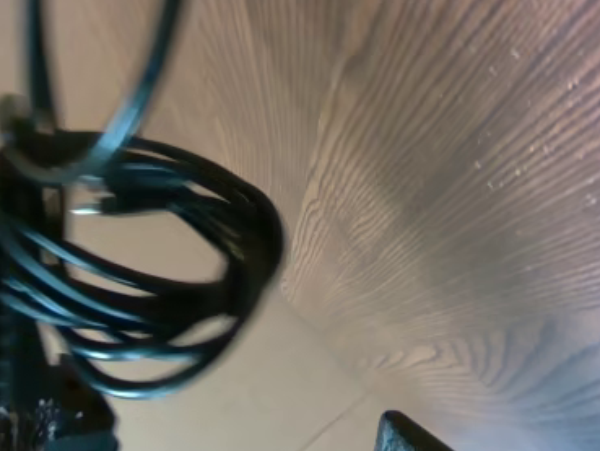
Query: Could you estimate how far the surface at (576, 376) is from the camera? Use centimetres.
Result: Roughly 30.7 cm
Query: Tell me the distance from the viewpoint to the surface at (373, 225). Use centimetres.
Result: Roughly 38.2 cm
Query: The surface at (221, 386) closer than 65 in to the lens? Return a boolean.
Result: True
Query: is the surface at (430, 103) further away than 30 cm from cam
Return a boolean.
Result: False
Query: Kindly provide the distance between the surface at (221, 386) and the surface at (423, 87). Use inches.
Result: Roughly 29.1 in
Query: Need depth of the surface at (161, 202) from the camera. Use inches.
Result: Roughly 7.1 in
